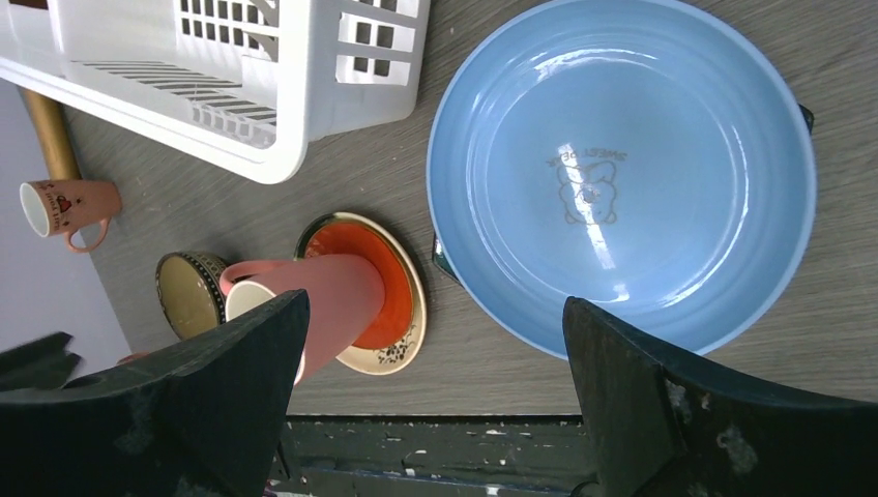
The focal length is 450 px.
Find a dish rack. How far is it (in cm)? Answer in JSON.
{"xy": [95, 49], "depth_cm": 39.1}
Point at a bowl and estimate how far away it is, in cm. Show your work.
Position in the image: (623, 170)
Edge pixels: (427, 179), (815, 179)
Size in pixels = 815 − 427 = 388 px
Actual size ≈ 19.5 cm
Distance from the camera = focal length × actual size ÷ size in pixels = 450 × 19.5 ÷ 388 = 22.6 cm
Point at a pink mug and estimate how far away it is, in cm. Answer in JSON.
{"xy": [340, 279], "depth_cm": 34.1}
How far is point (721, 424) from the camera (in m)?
0.065
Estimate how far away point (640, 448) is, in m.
0.091
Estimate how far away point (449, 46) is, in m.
0.307
